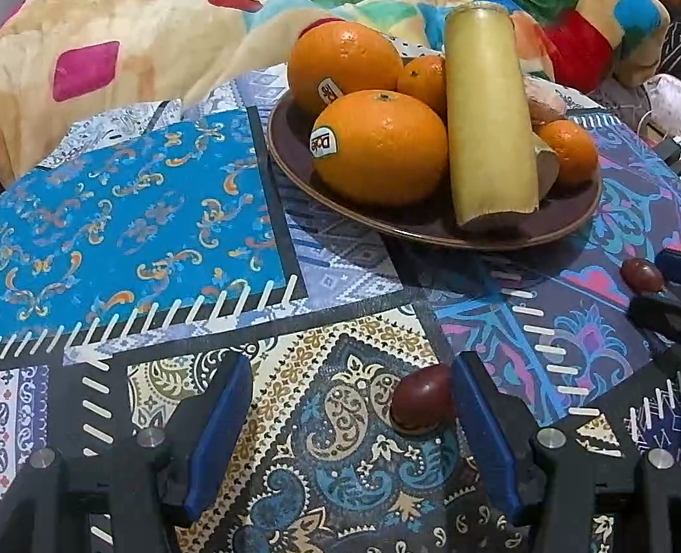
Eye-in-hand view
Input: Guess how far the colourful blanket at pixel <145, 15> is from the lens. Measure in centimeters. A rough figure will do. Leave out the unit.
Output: 41
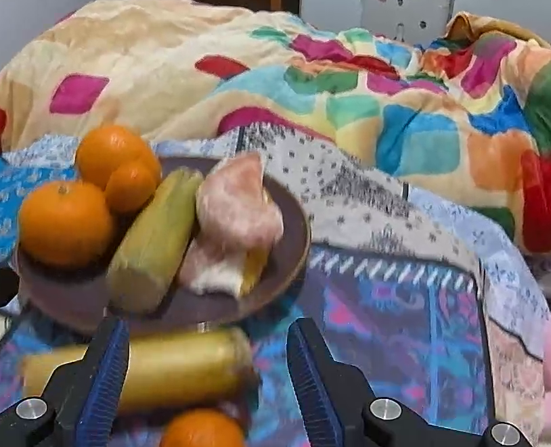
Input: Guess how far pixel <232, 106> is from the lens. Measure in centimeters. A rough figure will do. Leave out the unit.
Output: 48
